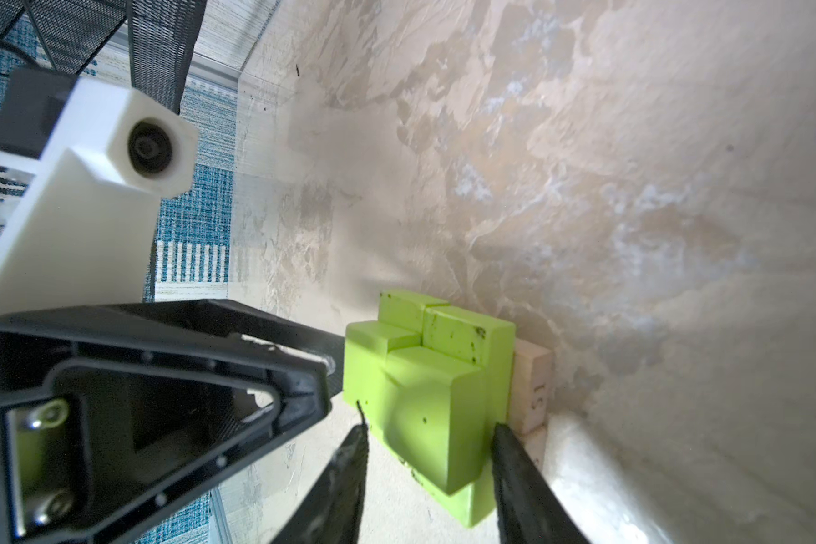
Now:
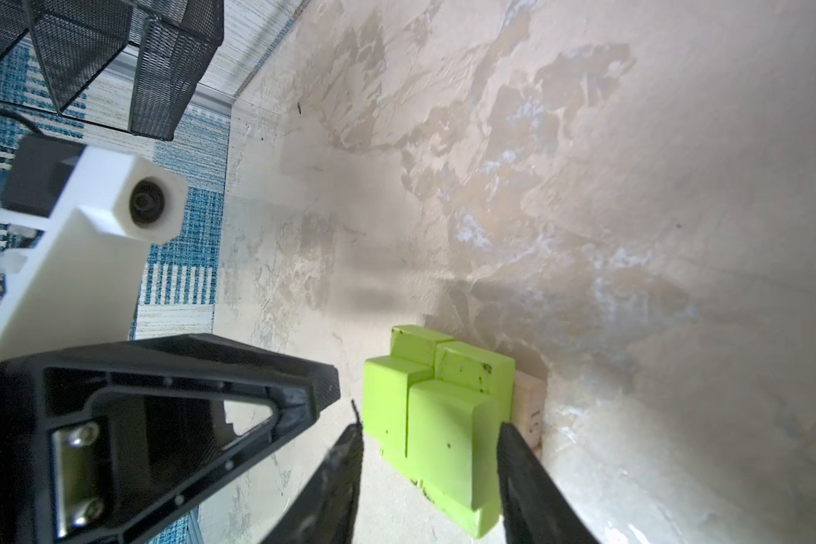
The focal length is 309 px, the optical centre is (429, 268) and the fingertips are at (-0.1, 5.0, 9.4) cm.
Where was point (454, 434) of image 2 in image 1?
[431, 407]
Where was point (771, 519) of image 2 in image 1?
out of view
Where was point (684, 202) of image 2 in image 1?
[739, 116]
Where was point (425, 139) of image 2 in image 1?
[421, 83]
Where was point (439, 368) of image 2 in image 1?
[428, 335]
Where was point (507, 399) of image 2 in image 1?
[505, 370]
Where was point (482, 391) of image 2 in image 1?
[474, 361]
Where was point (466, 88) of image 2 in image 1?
[466, 15]
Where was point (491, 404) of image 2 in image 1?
[481, 375]
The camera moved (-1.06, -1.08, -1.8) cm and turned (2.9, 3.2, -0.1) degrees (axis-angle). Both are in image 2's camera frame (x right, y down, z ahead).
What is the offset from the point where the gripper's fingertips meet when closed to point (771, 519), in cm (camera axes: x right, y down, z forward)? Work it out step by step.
Same point in image 1: out of view, so can't triangulate
Depth ≈ 8.2 cm
Right of the camera ≈ 9.2 cm
Down from the camera ≈ 6.2 cm
From the fingertips = (right, down, depth) − fingertips = (9.2, 6.2, 8.2) − (-0.1, 5.0, 9.4) = (9.3, 1.2, -1.2) cm
Between the fingers? no
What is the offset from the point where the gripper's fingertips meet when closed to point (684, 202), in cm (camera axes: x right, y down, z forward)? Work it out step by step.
Same point in image 1: (739, 116)
Lens distortion: small
Corrected for the turn = (739, 116) rotated by (-2.9, -3.2, 0.1) degrees = (700, 143)
Parallax in y = 143 − 202 = -59 px
Pixels from centre = 143 − 268 = -125 px
Depth = (focal length × move down − pixels from centre × move ahead) ÷ parallax = (309 × (-1.08) − (-125) × (-1.8)) ÷ (-59) = (-333.72 − 225) ÷ (-59) = -558.72 ÷ (-59) = 9.5 cm
Right of the camera = (x − centre x) × depth ÷ focal length = (684 − 429) × 9.5 ÷ 309 = 7.8 cm
Down from the camera = (y − centre y) × depth ÷ focal length = (202 − 268) × 9.5 ÷ 309 = -2.0 cm
From the fingertips = (right, down, depth) − fingertips = (7.8, -2.0, 9.5) − (-0.1, 5.0, 9.4) = (7.9, -7.0, 0.1) cm
Between the fingers? no
